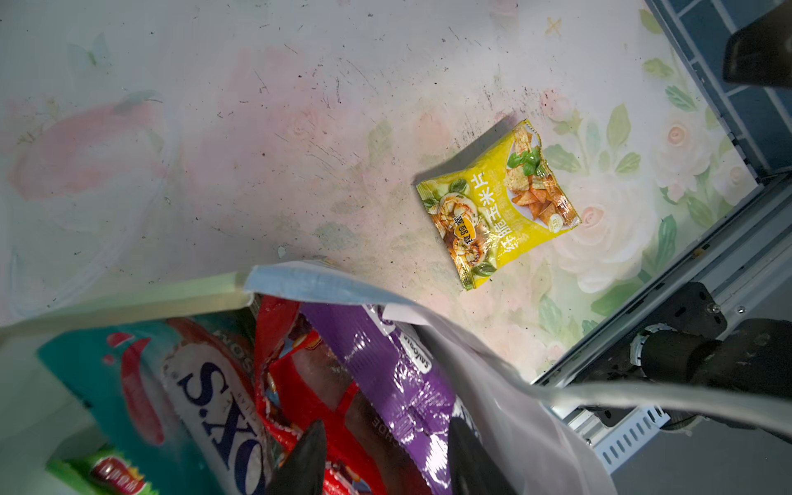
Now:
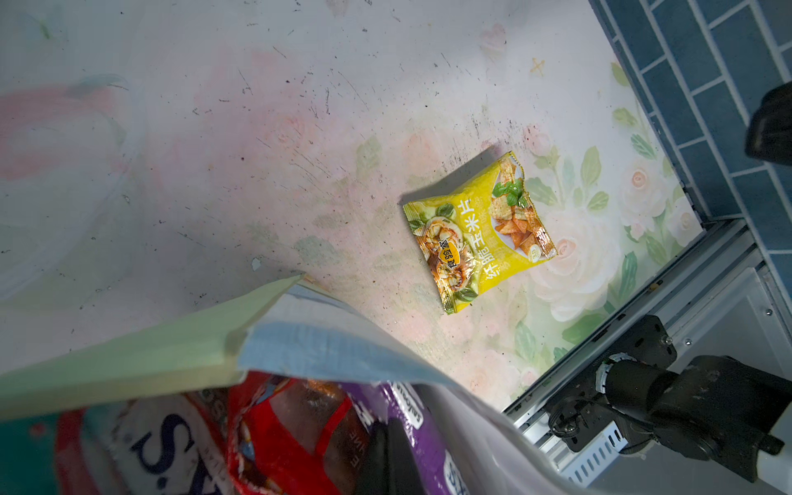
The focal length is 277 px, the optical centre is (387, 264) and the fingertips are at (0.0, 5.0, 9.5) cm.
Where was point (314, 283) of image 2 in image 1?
[334, 265]
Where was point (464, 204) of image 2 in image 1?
[477, 178]
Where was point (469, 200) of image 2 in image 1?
[482, 173]
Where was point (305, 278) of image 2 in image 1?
[325, 261]
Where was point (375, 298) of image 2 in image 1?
[393, 278]
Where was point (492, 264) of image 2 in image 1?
[509, 237]
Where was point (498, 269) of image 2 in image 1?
[516, 241]
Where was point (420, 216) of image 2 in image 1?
[434, 194]
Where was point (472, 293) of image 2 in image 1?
[490, 268]
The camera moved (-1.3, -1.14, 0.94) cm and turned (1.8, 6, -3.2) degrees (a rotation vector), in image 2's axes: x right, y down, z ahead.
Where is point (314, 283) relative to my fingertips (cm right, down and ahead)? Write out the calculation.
Match in image 1: (334, 265)
Lens distortion: small, but non-square pixels can throw off triangulation
Depth by eye ≈ 29.4 cm
Right of the camera ≈ -7.7 cm
Down from the camera ≈ 1.8 cm
From the fingertips = (right, down, depth) − fingertips = (-7.7, 1.8, 29.4) − (0.0, 5.0, 9.5) = (-7.7, -3.2, 19.9) cm
Between the fingers? no
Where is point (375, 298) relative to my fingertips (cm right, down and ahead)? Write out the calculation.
Match in image 1: (393, 278)
Lens distortion: small, but non-square pixels can throw off triangulation
Depth by eye ≈ 31.4 cm
Right of the camera ≈ -1.3 cm
Down from the camera ≈ 3.5 cm
From the fingertips = (right, down, depth) − fingertips = (-1.3, 3.5, 31.4) − (0.0, 5.0, 9.5) = (-1.3, -1.5, 21.9) cm
Between the fingers? no
